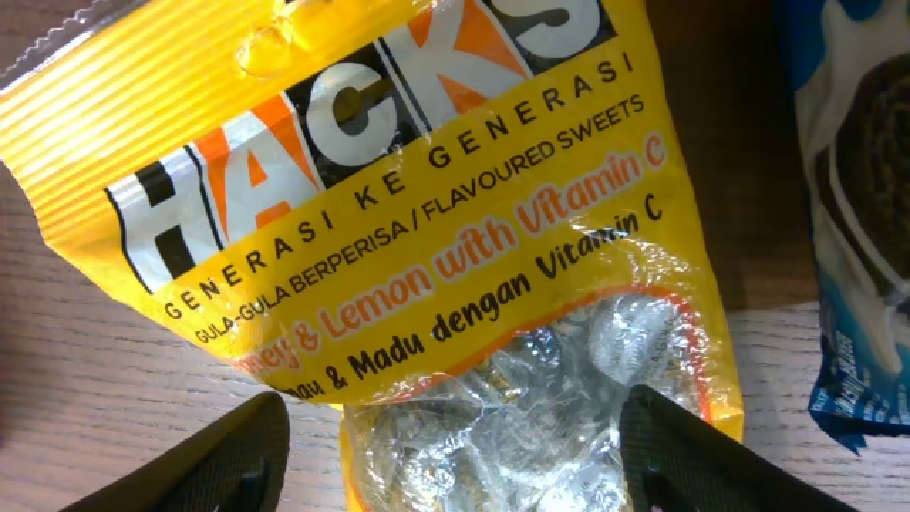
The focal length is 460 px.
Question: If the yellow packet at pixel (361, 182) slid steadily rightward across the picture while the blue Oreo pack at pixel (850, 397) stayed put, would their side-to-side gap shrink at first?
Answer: Yes

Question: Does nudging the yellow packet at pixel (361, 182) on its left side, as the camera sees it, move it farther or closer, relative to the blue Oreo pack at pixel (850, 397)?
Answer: Closer

